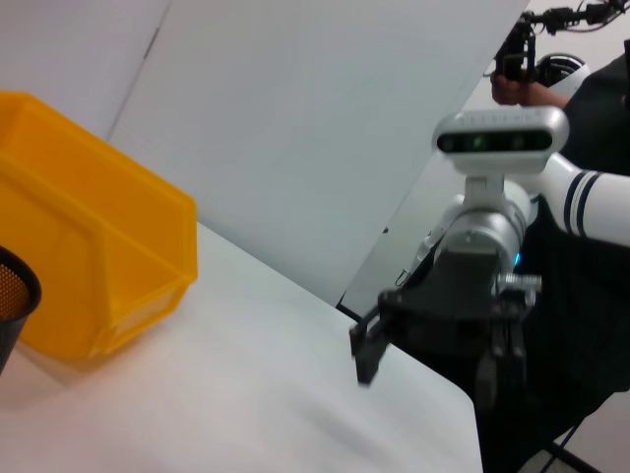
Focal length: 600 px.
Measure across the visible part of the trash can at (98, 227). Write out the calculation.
True span: about 19.1 cm
Opposite edges: (98, 138), (98, 366)
Span in pixels = 366 - 138 = 228 px
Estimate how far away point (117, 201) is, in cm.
51.4
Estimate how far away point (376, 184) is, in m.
0.813
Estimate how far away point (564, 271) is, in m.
0.921
